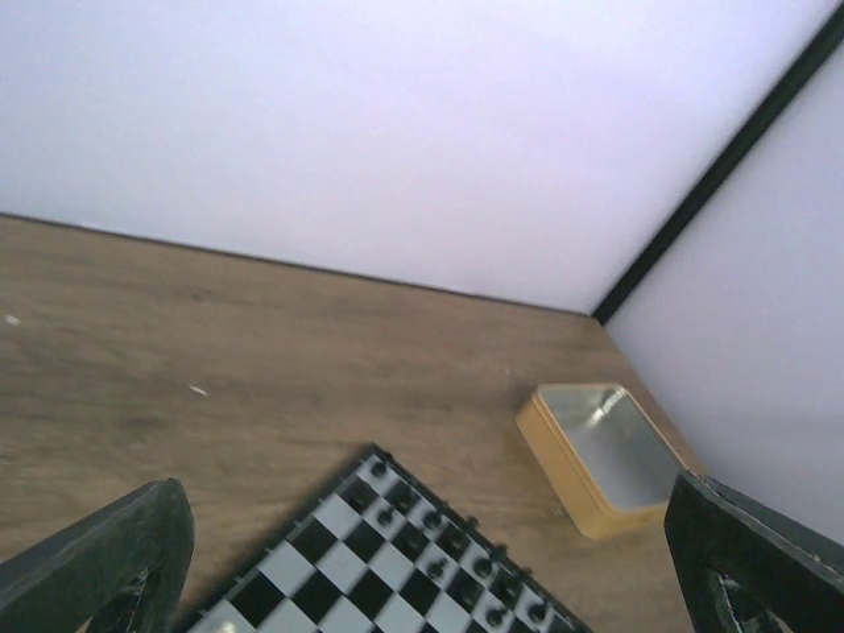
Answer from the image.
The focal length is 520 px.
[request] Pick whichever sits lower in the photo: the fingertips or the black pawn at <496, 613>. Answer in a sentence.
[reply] In the photo, the black pawn at <496, 613> appears lower than the fingertips.
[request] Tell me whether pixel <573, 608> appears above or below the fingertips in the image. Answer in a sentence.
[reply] In the image, pixel <573, 608> is below the fingertips.
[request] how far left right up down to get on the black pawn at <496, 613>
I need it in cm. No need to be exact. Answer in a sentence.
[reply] The alignment correction needed for the black pawn at <496, 613> in the tool frame is 6 cm right and 35 cm down.
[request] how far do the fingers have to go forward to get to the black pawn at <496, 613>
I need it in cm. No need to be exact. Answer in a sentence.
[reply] The black pawn at <496, 613> lies ahead of the gripper tips, along the gripper axis, by 23 cm.
